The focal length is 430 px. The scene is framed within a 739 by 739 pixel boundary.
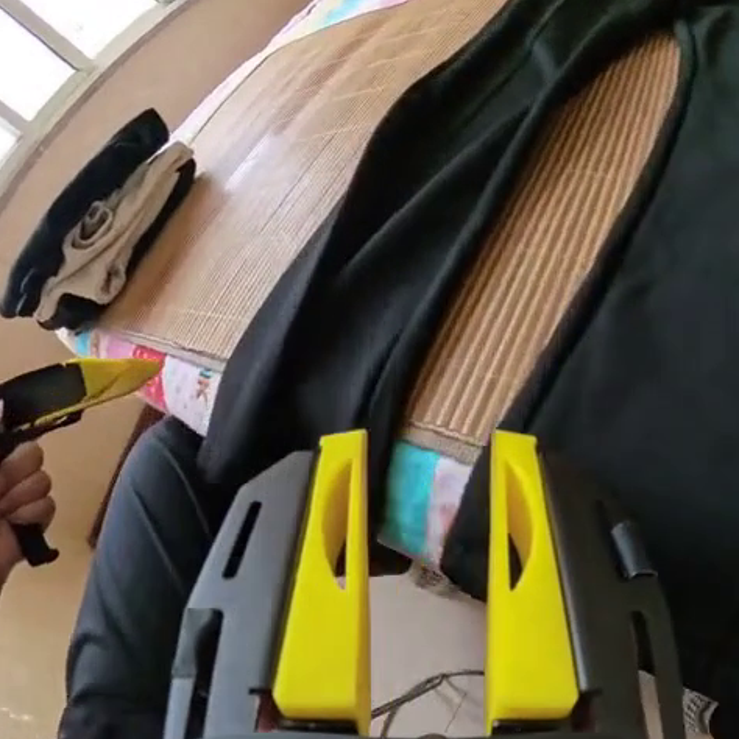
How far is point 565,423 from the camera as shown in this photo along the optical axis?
0.174m

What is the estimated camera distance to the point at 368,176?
0.322 meters

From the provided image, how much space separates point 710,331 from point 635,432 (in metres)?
0.064

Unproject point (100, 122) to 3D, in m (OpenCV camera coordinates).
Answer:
(-0.909, -0.858, 1.228)

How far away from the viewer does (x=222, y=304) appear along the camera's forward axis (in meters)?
0.422

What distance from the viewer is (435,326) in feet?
0.786

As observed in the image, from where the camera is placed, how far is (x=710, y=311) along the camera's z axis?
167 mm

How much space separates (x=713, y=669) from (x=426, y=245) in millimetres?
274

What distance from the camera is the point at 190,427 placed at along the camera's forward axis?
39.2cm

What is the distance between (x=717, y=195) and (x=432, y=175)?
0.639 ft

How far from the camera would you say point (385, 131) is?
0.340 meters

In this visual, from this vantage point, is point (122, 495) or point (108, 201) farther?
point (108, 201)

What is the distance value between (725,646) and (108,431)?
1878 millimetres

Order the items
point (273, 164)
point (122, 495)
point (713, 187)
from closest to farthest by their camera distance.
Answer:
point (713, 187)
point (122, 495)
point (273, 164)

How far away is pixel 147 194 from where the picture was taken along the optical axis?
65.3 centimetres

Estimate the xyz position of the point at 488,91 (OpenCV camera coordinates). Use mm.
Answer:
(98, -256, 349)

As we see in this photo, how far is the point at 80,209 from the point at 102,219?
0.138ft

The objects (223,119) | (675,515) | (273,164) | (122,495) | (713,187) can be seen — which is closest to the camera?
(675,515)

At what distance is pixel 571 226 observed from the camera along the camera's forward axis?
0.232 metres

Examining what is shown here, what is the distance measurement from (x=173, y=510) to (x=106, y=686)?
5.97 inches

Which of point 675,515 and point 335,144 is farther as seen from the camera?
point 335,144

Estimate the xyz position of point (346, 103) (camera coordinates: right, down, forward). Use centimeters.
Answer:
(-3.8, -35.7, 54.0)

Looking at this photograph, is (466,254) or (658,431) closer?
(658,431)
